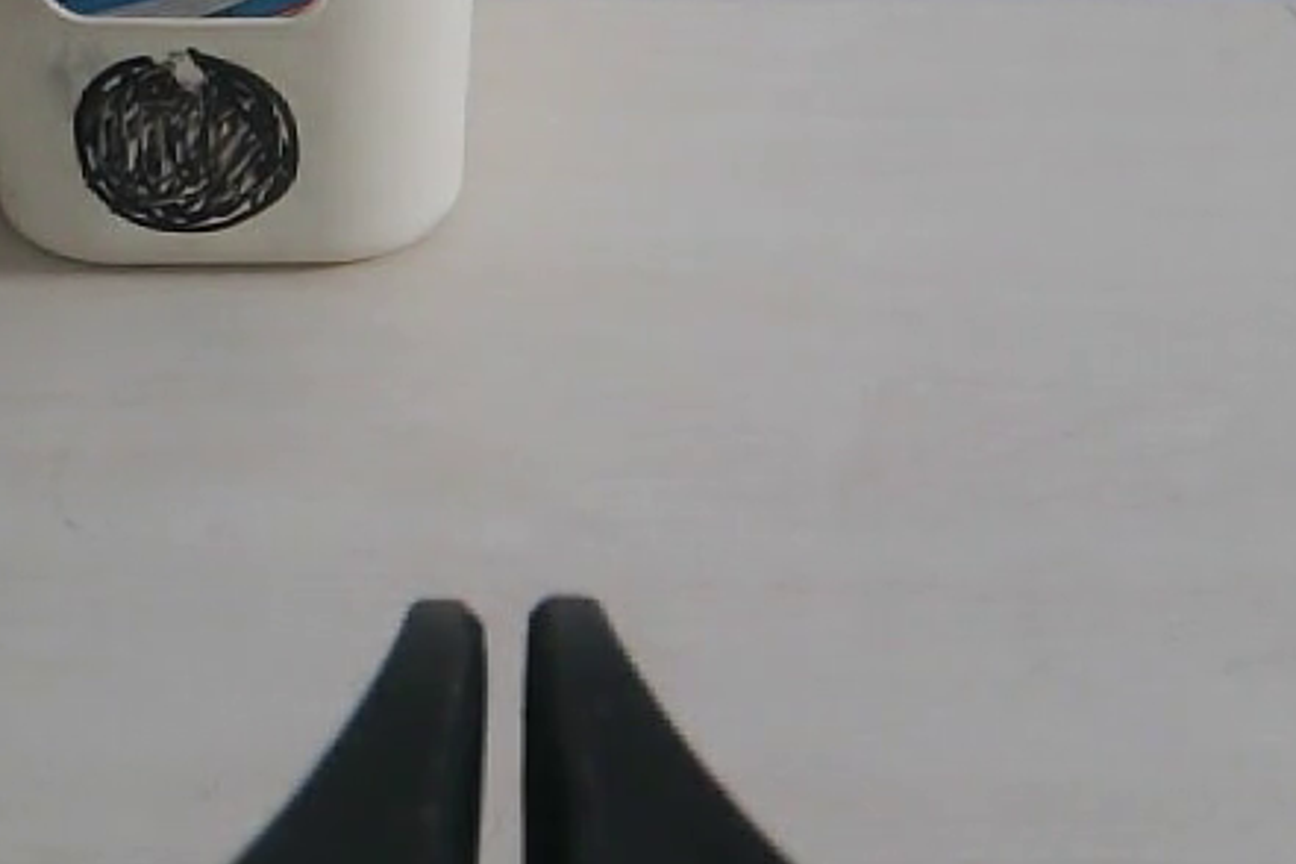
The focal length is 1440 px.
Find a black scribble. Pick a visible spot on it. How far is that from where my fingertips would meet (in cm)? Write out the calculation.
Where the fingertips would meet: at (517, 696), depth ≈ 12.0 cm
Black scribble: at (186, 136), depth ≈ 44.0 cm
Ahead = object depth - fingertip depth = 44.0 - 12.0 = 32.0 cm
Right of the fingertips ≈ -10.2 cm
Down from the fingertips ≈ -8.5 cm
Distance = √(ahead² + right² + down²) = √(32.0² + (-10.2)² + (-8.5)²) = 34.6 cm
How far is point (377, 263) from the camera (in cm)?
47.9
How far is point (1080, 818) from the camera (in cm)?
30.8
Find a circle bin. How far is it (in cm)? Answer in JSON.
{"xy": [336, 101], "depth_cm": 43.6}
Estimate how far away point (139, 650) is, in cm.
34.3
